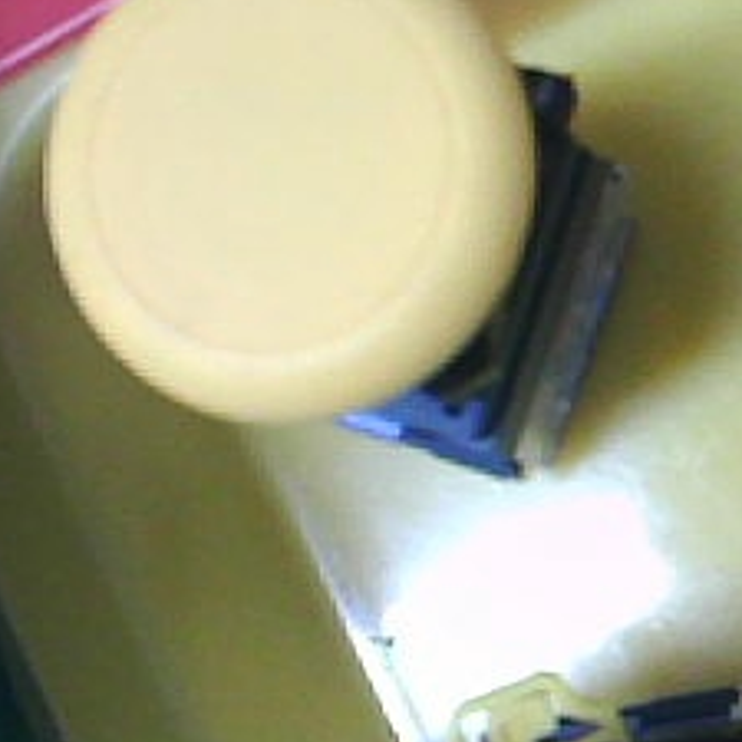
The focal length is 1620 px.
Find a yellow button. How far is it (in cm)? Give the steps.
Location: (291, 153)
Edges: (47, 173), (532, 173)
Span in the image = 532 − 47 = 485 px
Actual span ≈ 3.8 cm
Depth = focal length × actual span / span in the image = 1620 × 3.8 / 485 = 12.7 cm
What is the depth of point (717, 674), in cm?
19.3
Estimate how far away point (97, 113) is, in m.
0.12
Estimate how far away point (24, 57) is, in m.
0.18
